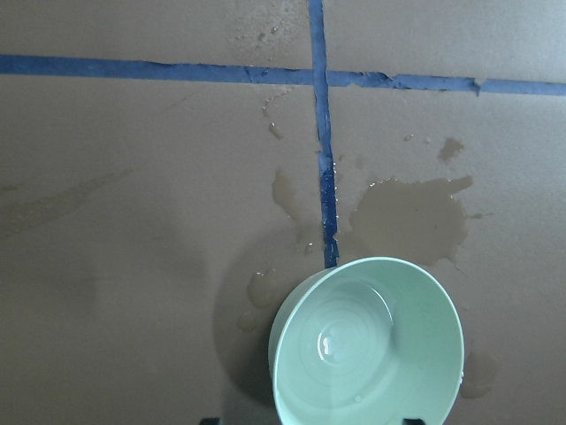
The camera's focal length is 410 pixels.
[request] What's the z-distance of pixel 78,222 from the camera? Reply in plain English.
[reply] Estimated at 8.5 inches.
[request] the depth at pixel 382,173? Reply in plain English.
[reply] Roughly 10.9 inches.
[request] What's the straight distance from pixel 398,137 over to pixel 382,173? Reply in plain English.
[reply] Looks like 1.1 inches.
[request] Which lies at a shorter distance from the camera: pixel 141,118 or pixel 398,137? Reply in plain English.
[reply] Pixel 141,118 is nearer the lens.
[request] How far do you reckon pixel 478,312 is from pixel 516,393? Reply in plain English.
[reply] My estimate is 3.0 inches.
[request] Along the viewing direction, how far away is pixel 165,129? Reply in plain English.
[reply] Close to 9.1 inches.
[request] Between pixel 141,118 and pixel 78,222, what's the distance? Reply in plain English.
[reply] 2.6 inches or so.
